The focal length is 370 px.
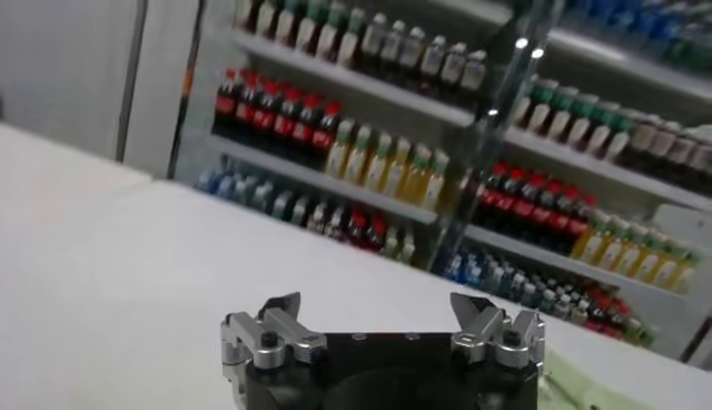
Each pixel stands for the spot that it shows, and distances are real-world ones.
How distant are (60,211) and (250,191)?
0.900 m

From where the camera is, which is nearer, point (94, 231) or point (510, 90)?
point (94, 231)

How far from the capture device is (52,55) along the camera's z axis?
184.9 cm

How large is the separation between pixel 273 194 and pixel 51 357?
1.152 m

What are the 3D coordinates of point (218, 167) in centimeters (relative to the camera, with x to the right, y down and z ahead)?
(-57.2, -16.1, 149.7)

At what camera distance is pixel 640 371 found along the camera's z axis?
1.776ft

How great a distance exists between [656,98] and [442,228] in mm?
1029

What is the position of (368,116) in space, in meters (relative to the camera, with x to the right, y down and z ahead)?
(0.047, -0.383, 1.554)

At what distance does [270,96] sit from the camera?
4.146ft

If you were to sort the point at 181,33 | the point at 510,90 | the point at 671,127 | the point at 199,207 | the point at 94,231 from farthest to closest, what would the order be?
1. the point at 181,33
2. the point at 671,127
3. the point at 510,90
4. the point at 199,207
5. the point at 94,231

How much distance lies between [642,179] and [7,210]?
5.333 feet

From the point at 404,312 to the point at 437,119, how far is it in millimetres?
1199

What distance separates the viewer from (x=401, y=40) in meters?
1.219

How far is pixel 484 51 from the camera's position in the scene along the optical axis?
4.340 ft

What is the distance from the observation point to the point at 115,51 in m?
1.827

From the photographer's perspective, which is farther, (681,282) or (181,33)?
(181,33)

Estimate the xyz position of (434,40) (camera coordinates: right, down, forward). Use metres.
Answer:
(0.260, -0.563, 1.235)

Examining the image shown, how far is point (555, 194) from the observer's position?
1.316m

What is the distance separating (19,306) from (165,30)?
1.909 m

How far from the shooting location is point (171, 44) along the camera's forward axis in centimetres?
182.2

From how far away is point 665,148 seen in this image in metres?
1.268

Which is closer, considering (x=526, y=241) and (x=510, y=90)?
(x=510, y=90)

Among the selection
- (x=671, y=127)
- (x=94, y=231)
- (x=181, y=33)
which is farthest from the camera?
(x=181, y=33)
